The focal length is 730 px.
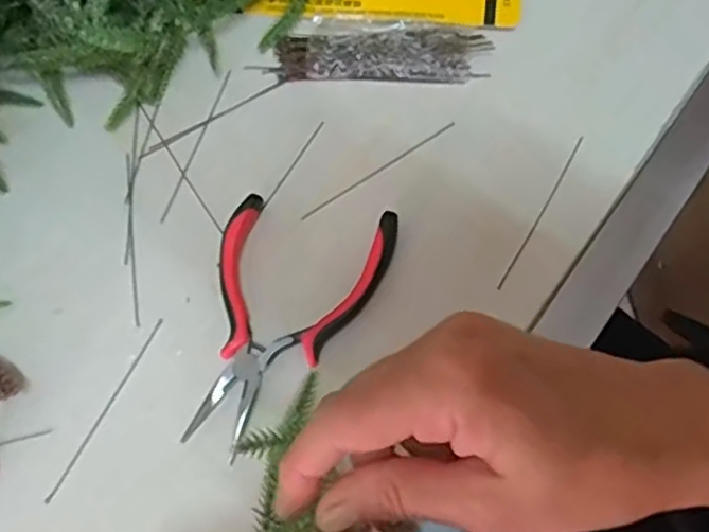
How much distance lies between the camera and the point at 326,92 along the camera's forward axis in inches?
16.17

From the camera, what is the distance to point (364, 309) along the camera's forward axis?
14.57 inches

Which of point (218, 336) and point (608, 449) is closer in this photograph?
point (608, 449)

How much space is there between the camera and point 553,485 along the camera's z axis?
0.710 ft

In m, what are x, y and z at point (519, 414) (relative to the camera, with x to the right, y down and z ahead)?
(0.049, 0.044, 0.215)

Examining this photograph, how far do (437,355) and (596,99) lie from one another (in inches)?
9.48

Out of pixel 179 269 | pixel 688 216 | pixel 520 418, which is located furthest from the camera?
pixel 688 216

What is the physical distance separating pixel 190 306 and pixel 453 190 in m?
0.15

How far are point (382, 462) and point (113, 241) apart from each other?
22.1 centimetres

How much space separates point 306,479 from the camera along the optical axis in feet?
0.79

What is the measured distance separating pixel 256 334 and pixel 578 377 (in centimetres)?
19.1

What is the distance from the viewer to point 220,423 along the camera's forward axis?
0.35 meters

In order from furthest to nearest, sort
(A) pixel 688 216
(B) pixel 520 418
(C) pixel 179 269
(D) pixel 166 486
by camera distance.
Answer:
1. (A) pixel 688 216
2. (C) pixel 179 269
3. (D) pixel 166 486
4. (B) pixel 520 418

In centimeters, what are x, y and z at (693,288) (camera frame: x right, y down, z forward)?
(45.2, 3.0, 95.3)

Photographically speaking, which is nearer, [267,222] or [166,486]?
[166,486]

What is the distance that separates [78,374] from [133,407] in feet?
0.11

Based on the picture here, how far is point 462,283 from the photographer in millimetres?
375

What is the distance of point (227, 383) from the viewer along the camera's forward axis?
0.36 m

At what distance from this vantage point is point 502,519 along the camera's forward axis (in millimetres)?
223

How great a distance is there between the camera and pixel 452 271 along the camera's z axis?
37.8 cm

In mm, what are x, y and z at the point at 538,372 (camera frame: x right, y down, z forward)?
(57, 33, 224)

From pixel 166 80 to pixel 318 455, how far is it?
269 mm

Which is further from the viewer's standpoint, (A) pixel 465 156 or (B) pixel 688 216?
(B) pixel 688 216
